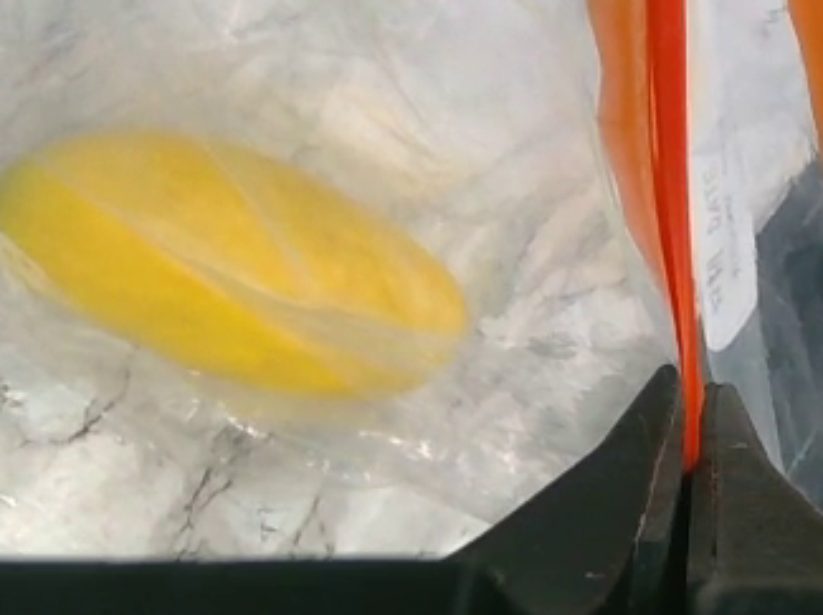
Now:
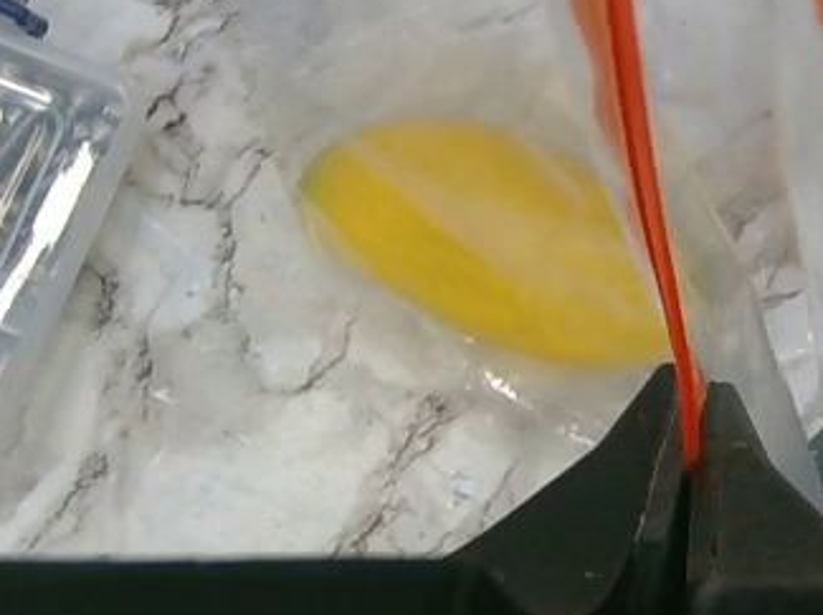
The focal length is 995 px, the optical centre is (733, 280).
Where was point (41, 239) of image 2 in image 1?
out of view
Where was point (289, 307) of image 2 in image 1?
[55, 346]
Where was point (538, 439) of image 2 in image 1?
[346, 460]
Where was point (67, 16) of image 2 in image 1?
out of view
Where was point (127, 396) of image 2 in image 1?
out of view
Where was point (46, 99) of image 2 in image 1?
out of view
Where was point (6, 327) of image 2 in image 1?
out of view
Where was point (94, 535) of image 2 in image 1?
out of view
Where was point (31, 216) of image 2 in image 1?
out of view
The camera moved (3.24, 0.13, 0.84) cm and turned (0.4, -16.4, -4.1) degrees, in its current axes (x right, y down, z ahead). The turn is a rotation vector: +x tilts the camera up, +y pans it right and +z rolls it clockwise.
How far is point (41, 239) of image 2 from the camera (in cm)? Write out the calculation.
Match in image 1: out of view, so can't triangulate
Depth by eye: about 26.5 cm
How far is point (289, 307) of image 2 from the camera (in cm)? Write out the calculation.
Match in image 1: (55, 346)
Lens distortion: too large to triangulate
Depth by eye: about 30.0 cm
